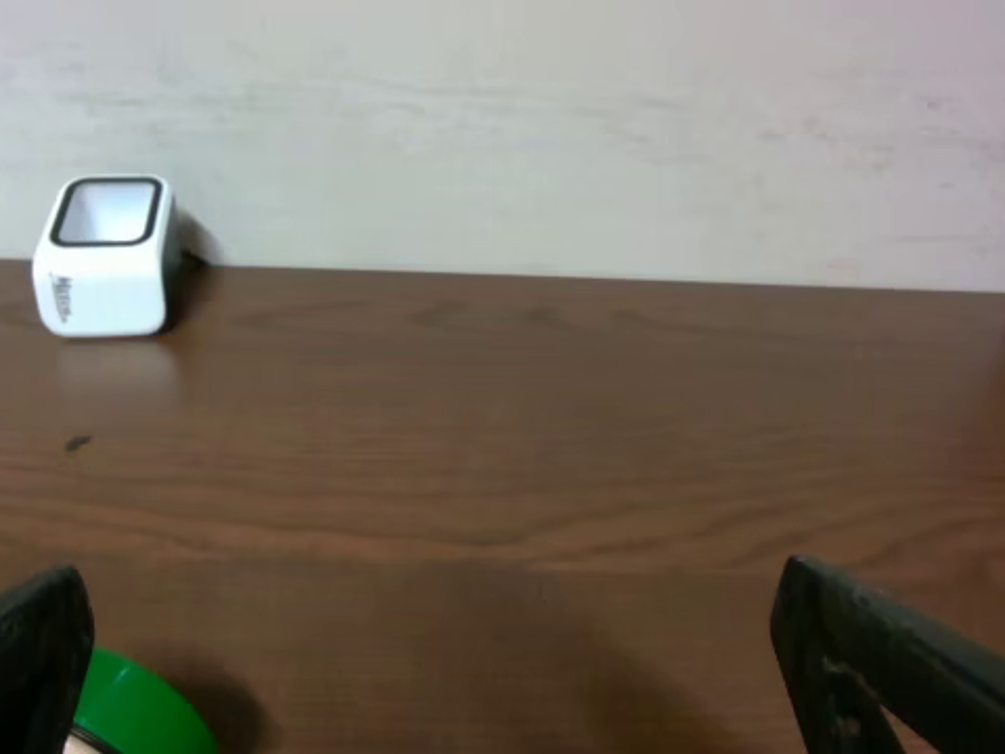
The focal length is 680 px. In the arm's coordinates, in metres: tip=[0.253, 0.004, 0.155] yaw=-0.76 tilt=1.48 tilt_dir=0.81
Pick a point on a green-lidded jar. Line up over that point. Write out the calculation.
Green-lidded jar: pixel (135, 715)
Going straight down, the gripper lands: below the image
Offset right in the image ≈ -0.080 m
Offset up in the image ≈ 0.052 m
Image right, in the arm's axes = (cos(yaw), sin(yaw)) = (cos(-0.76), sin(-0.76)) = (0.725, -0.689)
Image up, in the arm's axes = (-sin(yaw), cos(yaw)) = (0.689, 0.725)
Move = offset right * image right + offset up * image up = -0.080 * (0.725, -0.689) + 0.052 * (0.689, 0.725) = (-0.022, 0.093) m
New position = tip + move = (0.253, 0.004) + (-0.022, 0.093) = (0.231, 0.097) m
Length of the move = sqrt((-0.022)^2 + 0.093^2) = 0.096 m
Lined up already (within 0.02 m)? 0.096 >= 0.02, so no
